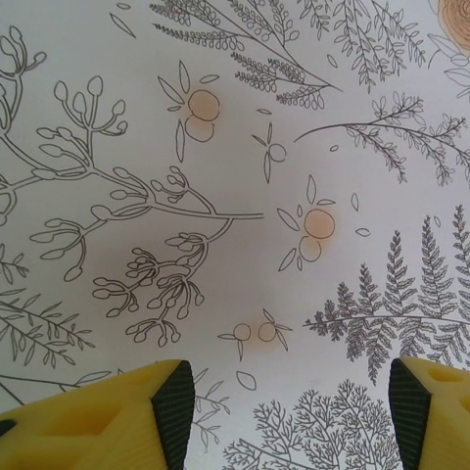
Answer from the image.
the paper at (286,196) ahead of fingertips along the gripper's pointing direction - 0.06 meters
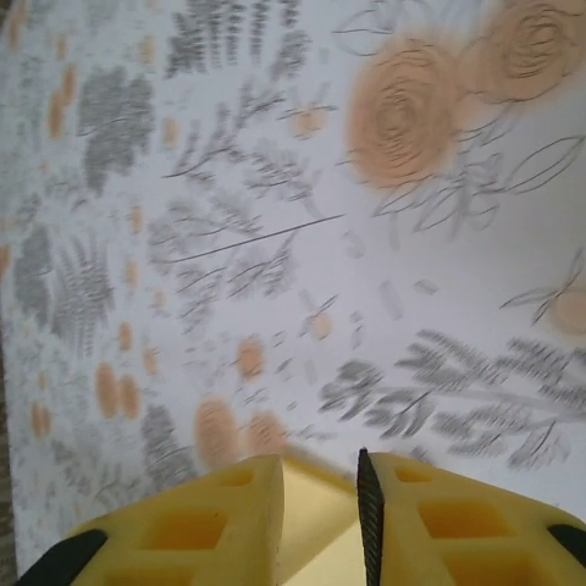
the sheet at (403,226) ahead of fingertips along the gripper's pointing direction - 0.07 meters
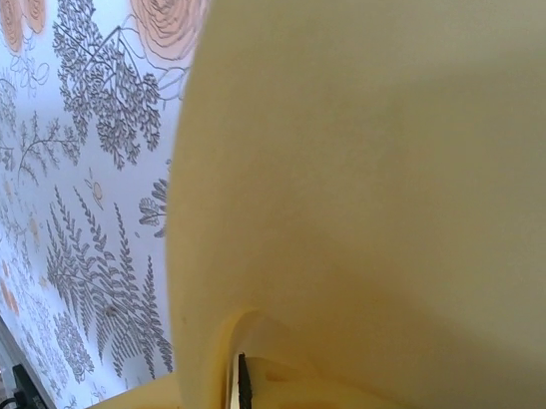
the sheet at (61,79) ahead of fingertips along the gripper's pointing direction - 0.11 meters
